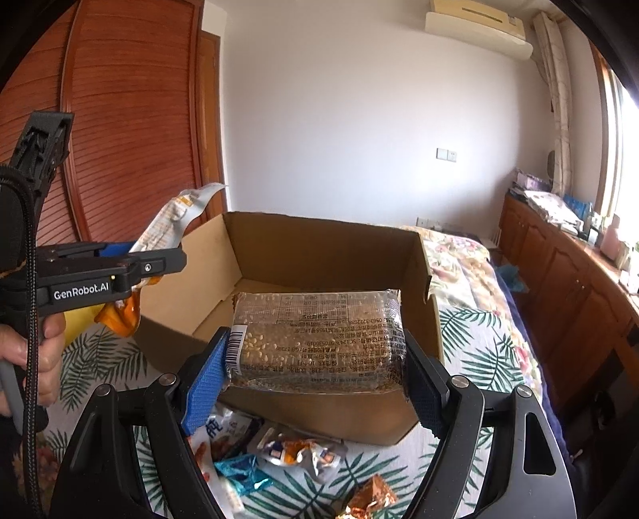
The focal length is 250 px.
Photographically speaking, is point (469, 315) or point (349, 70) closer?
point (469, 315)

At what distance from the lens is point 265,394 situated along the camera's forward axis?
0.166 meters

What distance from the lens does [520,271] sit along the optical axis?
4.080 ft

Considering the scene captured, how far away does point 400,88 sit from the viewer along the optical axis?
4.564 ft

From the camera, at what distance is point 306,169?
76.13 inches

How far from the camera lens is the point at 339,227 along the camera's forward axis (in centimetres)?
32.9

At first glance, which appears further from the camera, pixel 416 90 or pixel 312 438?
pixel 416 90

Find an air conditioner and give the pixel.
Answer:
[477, 29]

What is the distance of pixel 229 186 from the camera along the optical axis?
86.50 inches

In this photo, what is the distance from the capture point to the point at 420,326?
20.1 centimetres

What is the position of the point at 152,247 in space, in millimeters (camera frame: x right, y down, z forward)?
(-127, -14, 164)

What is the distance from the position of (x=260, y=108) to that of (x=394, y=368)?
2.189m

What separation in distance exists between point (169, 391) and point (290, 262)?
31.9cm

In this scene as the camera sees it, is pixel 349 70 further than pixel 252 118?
No

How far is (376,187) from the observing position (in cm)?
185.2

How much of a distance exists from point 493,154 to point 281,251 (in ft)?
6.473

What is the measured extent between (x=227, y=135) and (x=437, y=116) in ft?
5.874

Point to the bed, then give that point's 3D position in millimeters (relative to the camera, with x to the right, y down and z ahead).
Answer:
[479,343], at (238, 112, 281)

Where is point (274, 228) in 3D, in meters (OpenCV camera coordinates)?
(-0.058, -0.054, 0.358)
